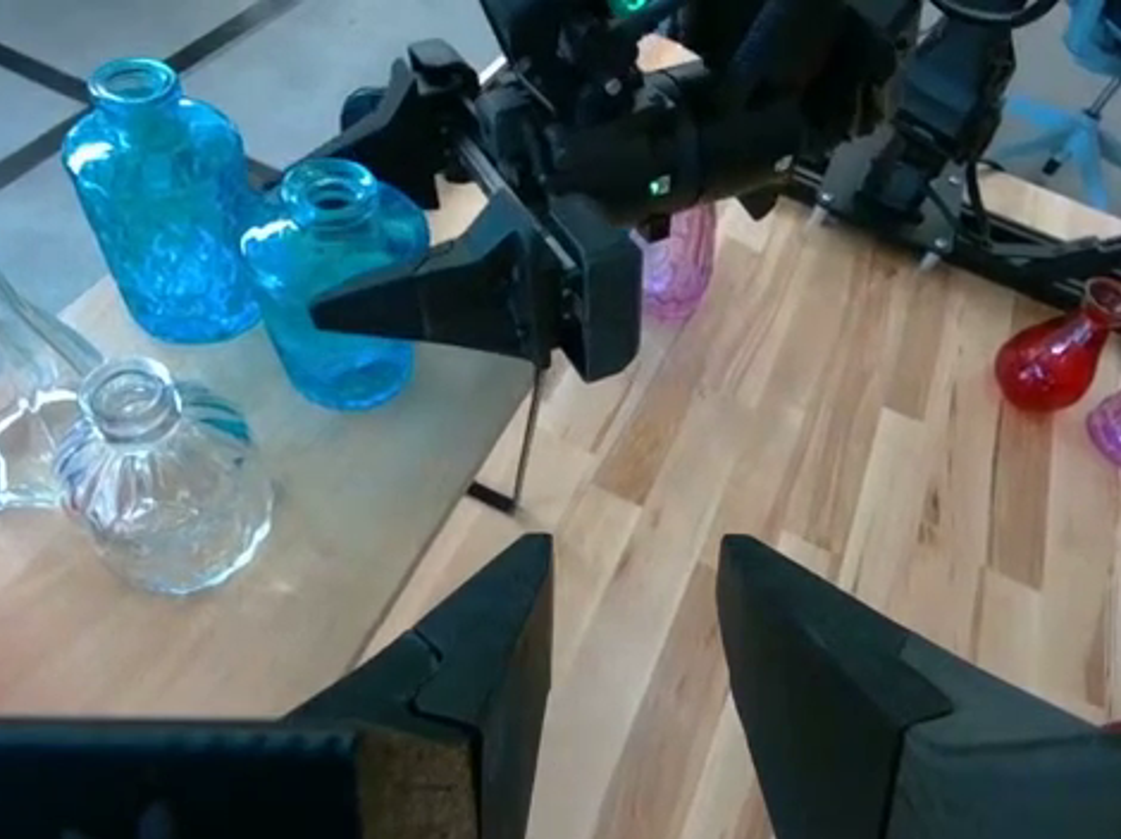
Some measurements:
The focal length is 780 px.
**Question:** If I tell someone to run a cable straight from the camera to one object, which needs less cable, the blue vase at (156,146) or the red vase at (1045,358)?
Options: the red vase | the blue vase
**Answer:** the blue vase

**Question:** With pixel rows counted downward from the top edge, which has the smaller row number, the blue vase at (156,146) or the red vase at (1045,358)?
Options: the red vase | the blue vase
**Answer:** the blue vase

**Question:** After rotating this photo by 180 degrees, is the blue vase at (156,146) to the left or right of the red vase at (1045,358)?
Options: left | right
**Answer:** right

**Question:** If a bug swapped left and right in a detector, which object would it wrongly call the right one, the red vase at (1045,358) or the blue vase at (156,146)?
Options: the blue vase | the red vase
**Answer:** the blue vase

